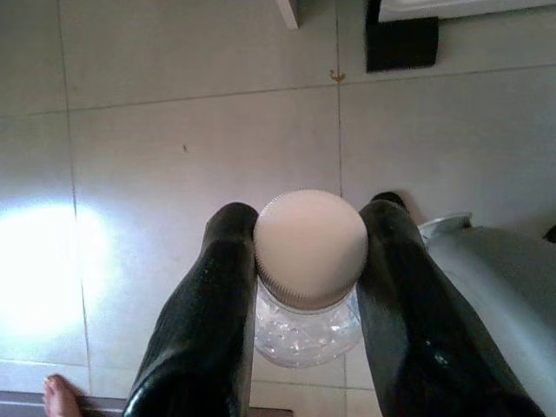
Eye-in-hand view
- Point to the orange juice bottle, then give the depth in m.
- not found
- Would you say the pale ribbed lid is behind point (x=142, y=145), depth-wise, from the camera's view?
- no
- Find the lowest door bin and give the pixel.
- lowest door bin not visible
